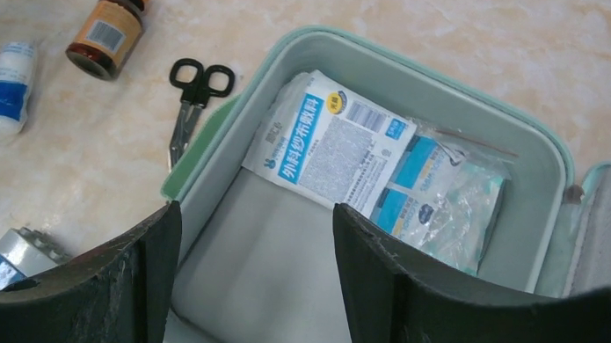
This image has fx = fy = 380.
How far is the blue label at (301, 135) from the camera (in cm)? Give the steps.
True span: about 7.2 cm
Edge pixels: (286, 180), (315, 96)
Apparent span = sqrt((315 - 286)^2 + (180 - 96)^2) = 89 px
Depth = focal length * true span / apparent span = 380 * 7.2 / 89 = 30.7 cm
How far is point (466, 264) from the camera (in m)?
0.28
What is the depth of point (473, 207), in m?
0.29
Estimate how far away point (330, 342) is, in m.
0.29
